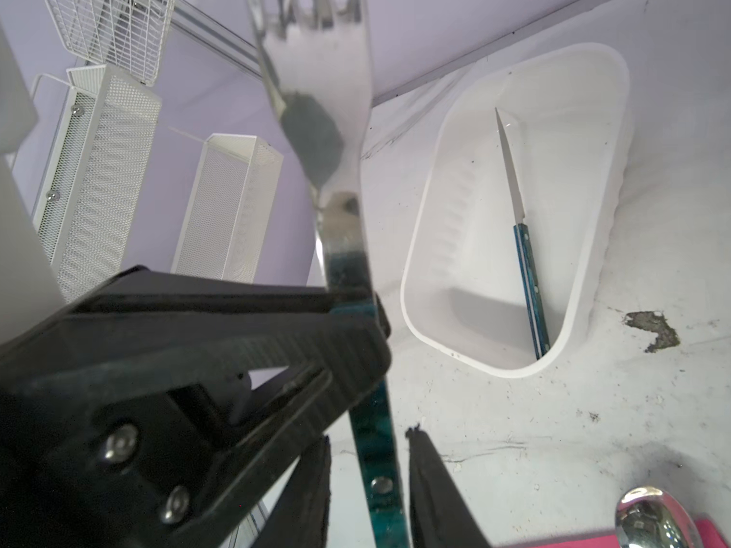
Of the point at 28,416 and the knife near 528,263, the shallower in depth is the point at 28,416.
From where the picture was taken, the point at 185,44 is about 51.8 centimetres away.
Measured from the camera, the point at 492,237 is 33.7 centimetres away.
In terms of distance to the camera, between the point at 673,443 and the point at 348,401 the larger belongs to the point at 673,443.
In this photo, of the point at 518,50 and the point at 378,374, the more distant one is the point at 518,50.
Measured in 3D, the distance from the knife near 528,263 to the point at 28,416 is 31.0 centimetres.
